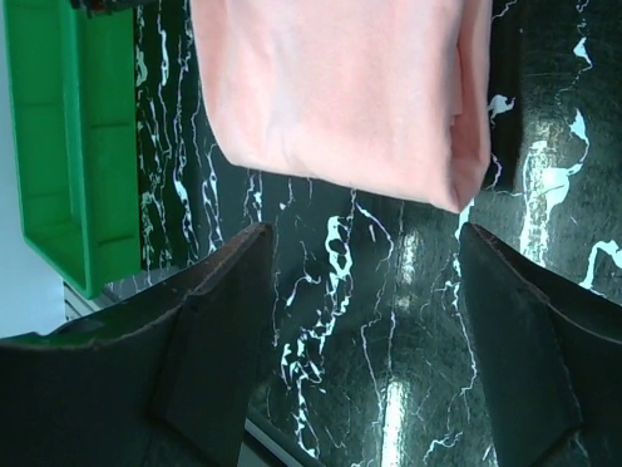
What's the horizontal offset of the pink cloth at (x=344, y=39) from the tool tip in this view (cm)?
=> 1.3 centimetres to the left, roughly.
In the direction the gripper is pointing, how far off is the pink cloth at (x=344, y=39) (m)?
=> The pink cloth at (x=344, y=39): 0.165 metres.
